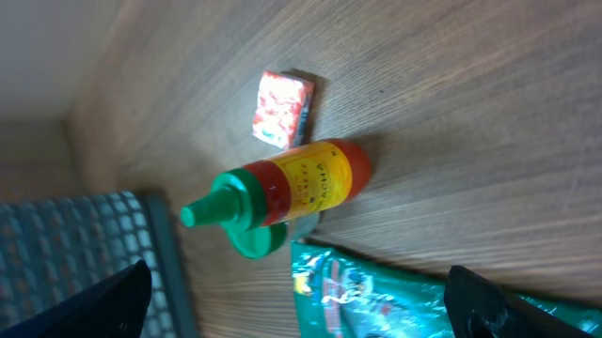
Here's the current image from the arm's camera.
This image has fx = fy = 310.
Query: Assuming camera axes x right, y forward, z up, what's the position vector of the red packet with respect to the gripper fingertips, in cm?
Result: -1.3, 21.6, 11.4
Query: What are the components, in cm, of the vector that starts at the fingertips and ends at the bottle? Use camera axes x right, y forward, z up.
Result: 0.0, 11.3, 2.4
